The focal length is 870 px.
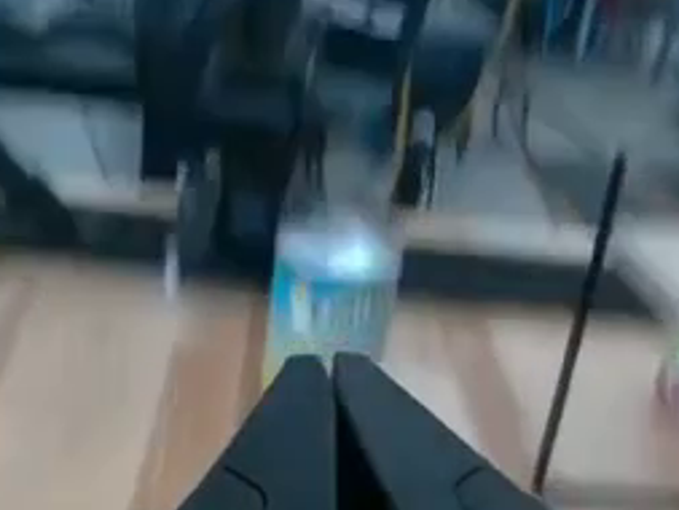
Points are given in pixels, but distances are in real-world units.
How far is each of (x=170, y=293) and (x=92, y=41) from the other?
0.557 metres

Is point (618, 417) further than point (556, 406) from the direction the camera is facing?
Yes

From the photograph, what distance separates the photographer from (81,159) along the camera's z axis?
97.5cm

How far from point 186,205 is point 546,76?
4.073 meters

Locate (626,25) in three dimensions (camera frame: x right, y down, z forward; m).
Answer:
(1.368, -1.114, 4.363)

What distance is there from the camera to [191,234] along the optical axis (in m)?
0.634

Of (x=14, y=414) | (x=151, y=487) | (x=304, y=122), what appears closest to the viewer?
(x=151, y=487)

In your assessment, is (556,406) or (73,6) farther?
(73,6)

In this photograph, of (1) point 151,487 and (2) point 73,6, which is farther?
(2) point 73,6

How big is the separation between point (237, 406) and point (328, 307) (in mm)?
91

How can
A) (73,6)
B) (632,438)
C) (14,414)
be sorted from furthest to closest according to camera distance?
(73,6) > (632,438) > (14,414)

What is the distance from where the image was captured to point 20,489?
0.390m

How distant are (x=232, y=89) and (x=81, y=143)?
486 mm

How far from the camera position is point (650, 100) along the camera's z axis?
4.435 m

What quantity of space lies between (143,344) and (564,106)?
4.102m

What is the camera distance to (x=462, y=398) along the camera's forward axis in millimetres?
532

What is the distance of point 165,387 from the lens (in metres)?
0.491

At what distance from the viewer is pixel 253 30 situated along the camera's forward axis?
38.4cm

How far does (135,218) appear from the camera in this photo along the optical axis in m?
0.670

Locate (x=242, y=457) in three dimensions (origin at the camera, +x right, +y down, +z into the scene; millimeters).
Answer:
(-9, 17, 74)

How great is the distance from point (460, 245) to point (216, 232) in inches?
8.31

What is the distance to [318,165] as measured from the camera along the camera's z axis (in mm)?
625

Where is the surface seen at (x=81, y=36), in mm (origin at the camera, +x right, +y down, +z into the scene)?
(-325, -275, 1047)
